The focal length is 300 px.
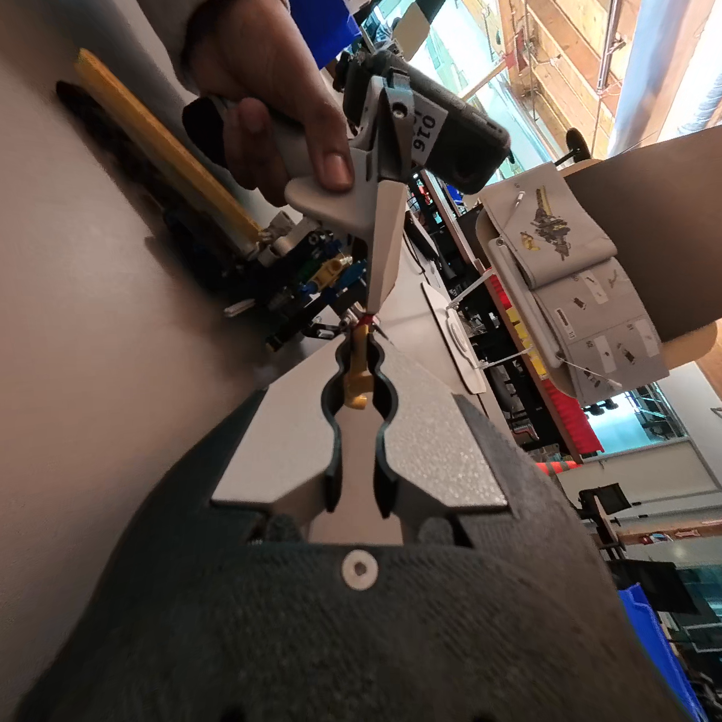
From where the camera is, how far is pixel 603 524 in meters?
3.410

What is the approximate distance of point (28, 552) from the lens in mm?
74

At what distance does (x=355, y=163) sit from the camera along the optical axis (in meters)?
0.163

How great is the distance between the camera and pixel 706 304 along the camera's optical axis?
0.432m

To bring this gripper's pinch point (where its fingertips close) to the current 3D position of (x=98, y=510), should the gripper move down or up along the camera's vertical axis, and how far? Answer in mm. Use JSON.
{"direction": "down", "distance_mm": 58}

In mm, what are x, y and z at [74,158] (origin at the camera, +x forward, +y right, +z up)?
(125, -119, 84)

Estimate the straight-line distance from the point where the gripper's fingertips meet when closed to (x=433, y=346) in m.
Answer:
0.314

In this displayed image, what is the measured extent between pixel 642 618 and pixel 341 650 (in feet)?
1.208

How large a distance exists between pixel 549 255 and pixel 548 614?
0.501m

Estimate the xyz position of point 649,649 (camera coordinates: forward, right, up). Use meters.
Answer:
(0.228, 0.218, -0.218)

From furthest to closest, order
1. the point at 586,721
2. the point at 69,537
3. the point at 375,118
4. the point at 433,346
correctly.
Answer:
the point at 433,346 > the point at 375,118 > the point at 69,537 > the point at 586,721

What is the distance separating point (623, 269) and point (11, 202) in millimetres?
607

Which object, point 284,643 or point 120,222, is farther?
point 120,222

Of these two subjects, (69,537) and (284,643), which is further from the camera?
(69,537)

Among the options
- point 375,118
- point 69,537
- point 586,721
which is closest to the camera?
point 586,721

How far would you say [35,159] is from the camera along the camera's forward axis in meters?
0.113

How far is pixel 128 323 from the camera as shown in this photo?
116 millimetres

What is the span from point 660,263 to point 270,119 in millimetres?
558

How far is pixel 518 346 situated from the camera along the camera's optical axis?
64.81 inches

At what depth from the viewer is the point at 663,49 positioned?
101.62 inches

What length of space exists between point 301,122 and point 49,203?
0.125 m

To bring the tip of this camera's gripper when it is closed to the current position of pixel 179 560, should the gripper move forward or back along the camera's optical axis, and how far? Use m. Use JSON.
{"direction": "back", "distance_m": 0.098}

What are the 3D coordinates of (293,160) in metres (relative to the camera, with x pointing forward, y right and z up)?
(0.173, -0.038, 0.114)

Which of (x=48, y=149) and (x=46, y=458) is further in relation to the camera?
(x=48, y=149)

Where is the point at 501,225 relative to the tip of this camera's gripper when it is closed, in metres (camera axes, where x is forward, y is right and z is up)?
(0.313, 0.216, 0.194)

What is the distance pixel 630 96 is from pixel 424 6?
2.443 meters

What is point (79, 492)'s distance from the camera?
8.6cm
